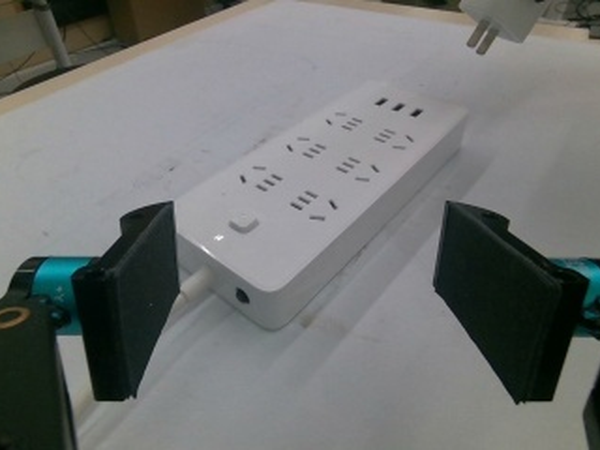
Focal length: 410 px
I want to know how far the point at <357, 299> is from the camera. Measure in centimetres. Format: JSON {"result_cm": 21.0}
I want to know how far the point at <417, 315> is from the camera. Measure in centimetres. Format: JSON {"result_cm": 20.3}
I want to know how far the point at <201, 30> is from the camera. Measure in centimetres. Format: JSON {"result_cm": 52.8}
I want to know how far the point at <479, 270> is from the camera. Measure in centimetres. Format: JSON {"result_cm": 9.5}
I want to know how far the point at <14, 40> is from the camera. Measure in centimetres. Format: JSON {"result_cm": 152.0}
